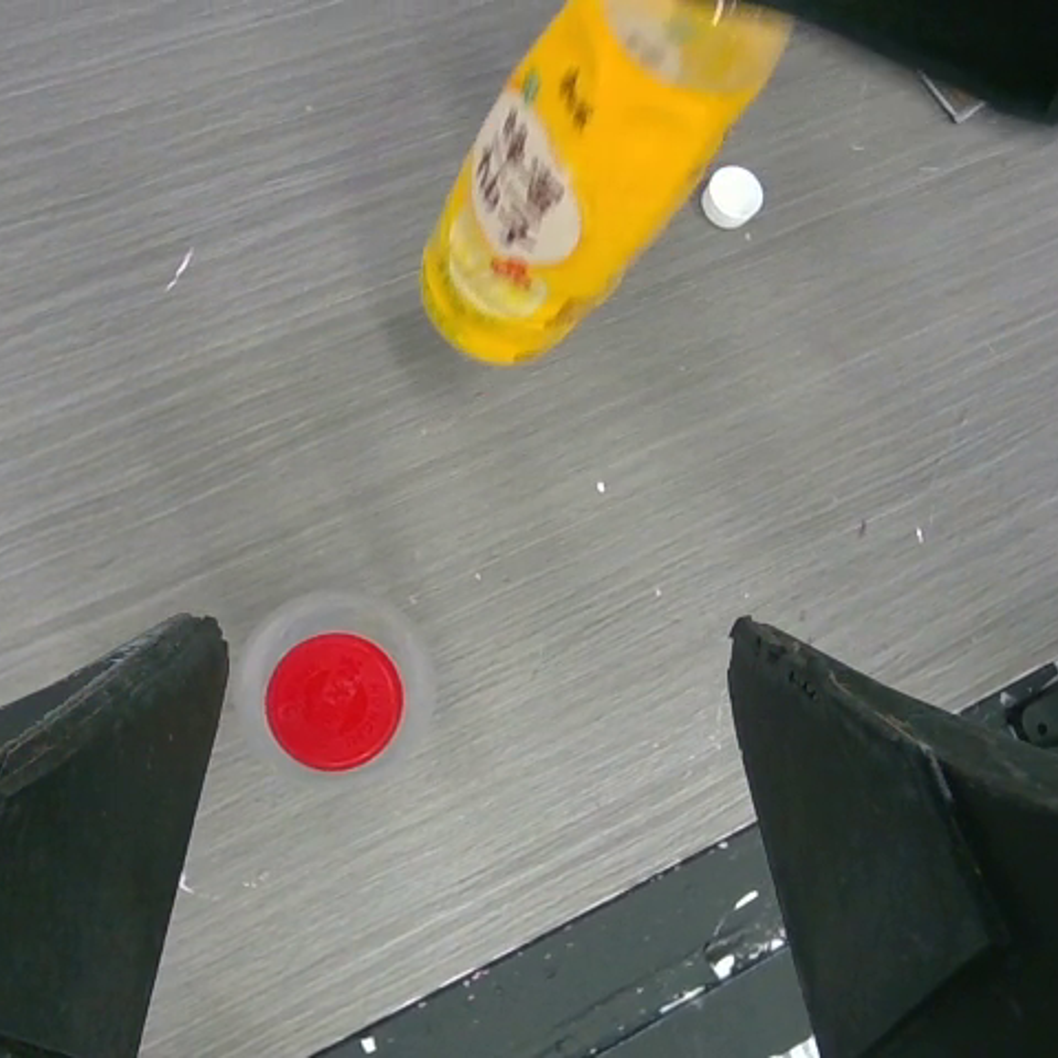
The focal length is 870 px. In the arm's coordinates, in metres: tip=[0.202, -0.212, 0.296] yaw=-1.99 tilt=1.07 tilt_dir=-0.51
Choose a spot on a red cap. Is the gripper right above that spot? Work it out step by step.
Red cap: pixel (333, 704)
Spot straight below the gripper: (386, 674)
Offset right in the image ≈ -0.023 m
Offset up in the image ≈ -0.011 m
Image right, in the arm's axes = (cos(yaw), sin(yaw)) = (cos(-1.99), sin(-1.99)) = (-0.407, -0.913)
Image up, in the arm's axes = (-sin(yaw), cos(yaw)) = (0.913, -0.407)
Move = offset right × image right + offset up × image up = -0.023 × (-0.407, -0.913) + (-0.011) × (0.913, -0.407) = (-0.001, 0.025) m
Target = tip + move = (0.202, -0.212) + (-0.001, 0.025) = (0.201, -0.187) m
Length of the move = √((-0.001)² + 0.025²) = 0.025 m
Lined up (within 0.02 m)? 0.025 ≥ 0.02, so no
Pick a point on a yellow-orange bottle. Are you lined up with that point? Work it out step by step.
Yellow-orange bottle: pixel (605, 131)
Spot straight below the gripper: (386, 674)
Offset right in the image ≈ 0.036 m
Offset up in the image ≈ 0.125 m
Image right, in the arm's axes = (cos(yaw), sin(yaw)) = (cos(-1.99), sin(-1.99)) = (-0.407, -0.913)
Image up, in the arm's axes = (-sin(yaw), cos(yaw)) = (0.913, -0.407)
Move = offset right × image right + offset up × image up = 0.036 × (-0.407, -0.913) + 0.125 × (0.913, -0.407) = (0.099, -0.084) m
Target = tip + move = (0.202, -0.212) + (0.099, -0.084) = (0.301, -0.296) m
Length of the move = √(0.099² + (-0.084)²) = 0.130 m
Lined up (within 0.02 m)? 0.130 ≥ 0.02, so no
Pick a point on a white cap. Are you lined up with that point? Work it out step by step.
White cap: pixel (730, 199)
Spot straight below the gripper: (386, 674)
Offset right in the image ≈ 0.183 m
Offset up in the image ≈ 0.259 m
Image right, in the arm's axes = (cos(yaw), sin(yaw)) = (cos(-1.99), sin(-1.99)) = (-0.407, -0.913)
Image up, in the arm's axes = (-sin(yaw), cos(yaw)) = (0.913, -0.407)
Move = offset right × image right + offset up × image up = 0.183 × (-0.407, -0.913) + 0.259 × (0.913, -0.407) = (0.162, -0.272) m
Target = tip + move = (0.202, -0.212) + (0.162, -0.272) = (0.364, -0.484) m
Length of the move = √(0.162² + (-0.272)²) = 0.317 m
Lined up (within 0.02 m)? 0.317 ≥ 0.02, so no
